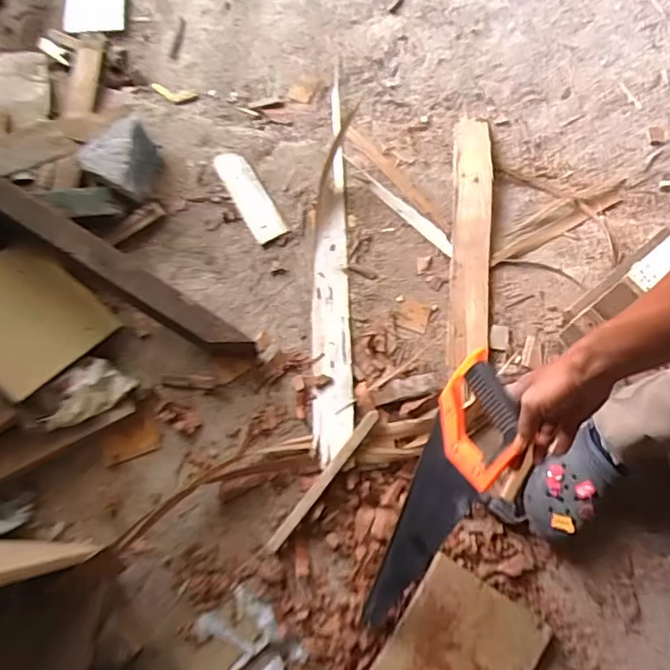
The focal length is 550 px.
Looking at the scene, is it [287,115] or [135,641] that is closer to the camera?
[135,641]

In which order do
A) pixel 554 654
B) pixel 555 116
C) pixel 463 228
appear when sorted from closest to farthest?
pixel 554 654
pixel 463 228
pixel 555 116

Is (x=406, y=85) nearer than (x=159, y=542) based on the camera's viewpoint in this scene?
No

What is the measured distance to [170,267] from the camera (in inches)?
38.80

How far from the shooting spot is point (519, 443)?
0.595 meters

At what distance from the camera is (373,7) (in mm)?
1199

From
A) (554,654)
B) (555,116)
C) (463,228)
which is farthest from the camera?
(555,116)

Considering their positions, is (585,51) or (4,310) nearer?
(4,310)

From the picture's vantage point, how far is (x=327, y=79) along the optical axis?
113.1 cm

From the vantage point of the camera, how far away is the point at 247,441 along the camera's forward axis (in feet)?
2.940

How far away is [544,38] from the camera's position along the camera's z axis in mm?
1177

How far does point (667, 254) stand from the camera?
2.480 ft

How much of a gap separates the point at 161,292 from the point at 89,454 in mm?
292

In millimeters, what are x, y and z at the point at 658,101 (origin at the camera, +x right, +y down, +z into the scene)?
(661, -477, 1127)

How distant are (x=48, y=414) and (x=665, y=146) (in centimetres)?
122.8

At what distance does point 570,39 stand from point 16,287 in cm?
118.8

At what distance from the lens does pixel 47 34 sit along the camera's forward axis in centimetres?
112.2

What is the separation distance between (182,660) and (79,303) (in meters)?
0.578

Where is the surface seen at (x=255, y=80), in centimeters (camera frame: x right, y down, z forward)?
(-16.1, -51.8, 112.3)

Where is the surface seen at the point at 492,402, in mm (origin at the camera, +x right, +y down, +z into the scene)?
(182, 78, 636)

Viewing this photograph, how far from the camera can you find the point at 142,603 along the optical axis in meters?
0.825

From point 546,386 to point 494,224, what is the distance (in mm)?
518

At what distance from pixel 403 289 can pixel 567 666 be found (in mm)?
624
